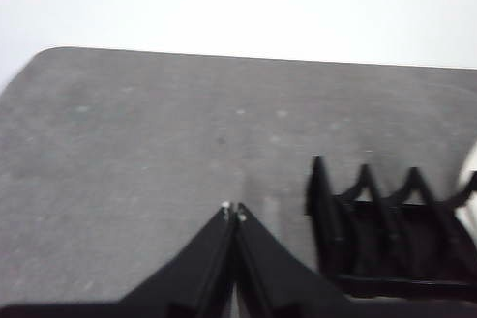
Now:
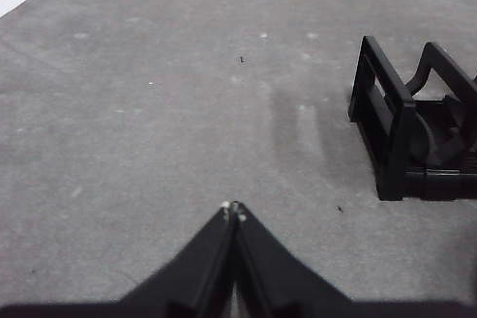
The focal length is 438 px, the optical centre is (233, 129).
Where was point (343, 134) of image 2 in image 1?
[299, 228]
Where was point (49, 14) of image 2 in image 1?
[53, 81]
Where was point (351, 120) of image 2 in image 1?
[306, 213]
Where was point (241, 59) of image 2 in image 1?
[220, 140]
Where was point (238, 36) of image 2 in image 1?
[219, 112]
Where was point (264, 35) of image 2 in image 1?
[241, 111]
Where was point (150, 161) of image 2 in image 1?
[145, 255]
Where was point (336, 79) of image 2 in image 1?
[297, 166]
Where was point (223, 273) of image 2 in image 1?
on the gripper
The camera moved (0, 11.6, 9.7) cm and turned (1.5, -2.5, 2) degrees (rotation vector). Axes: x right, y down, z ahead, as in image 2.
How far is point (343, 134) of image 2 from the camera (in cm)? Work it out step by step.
In image 1: (299, 228)
Lens distortion: small
Corrected for the turn = (299, 228) rotated by (-1.5, 2.5, -2) degrees = (323, 238)
Parallax in y = 238 - 134 = 104 px
Pixels from centre = 238 - 129 = 109 px
Depth = (focal length * move down - pixels from centre * move ahead) / parallax = (438 * 11.6 - 109 * 9.7) / 104 = (5080.8 - 1057.3) / 104 = 4023.5 / 104 = 38.7 cm
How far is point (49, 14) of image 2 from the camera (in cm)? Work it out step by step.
In image 1: (53, 81)
Lens distortion: small
Corrected for the turn = (53, 81) rotated by (-1.5, 2.5, -2) degrees = (74, 99)
Parallax in y = 99 - 14 = 85 px
Pixels from centre = 99 - 129 = -30 px
Depth = (focal length * move down - pixels from centre * move ahead) / parallax = (438 * 11.6 - (-30) * 9.7) / 85 = (5080.8 - (-291)) / 85 = 5371.8 / 85 = 63.2 cm
